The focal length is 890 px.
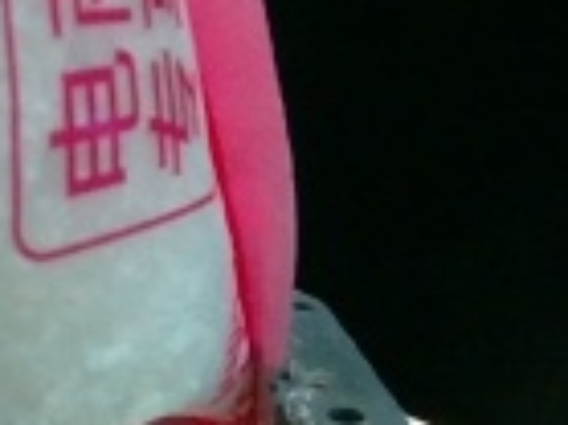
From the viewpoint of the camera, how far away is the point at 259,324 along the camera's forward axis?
87mm

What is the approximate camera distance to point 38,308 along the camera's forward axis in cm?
6.7

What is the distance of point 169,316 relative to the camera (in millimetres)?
76

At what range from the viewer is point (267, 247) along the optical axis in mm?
87

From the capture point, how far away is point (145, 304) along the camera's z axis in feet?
0.243

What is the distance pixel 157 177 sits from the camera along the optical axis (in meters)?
0.074
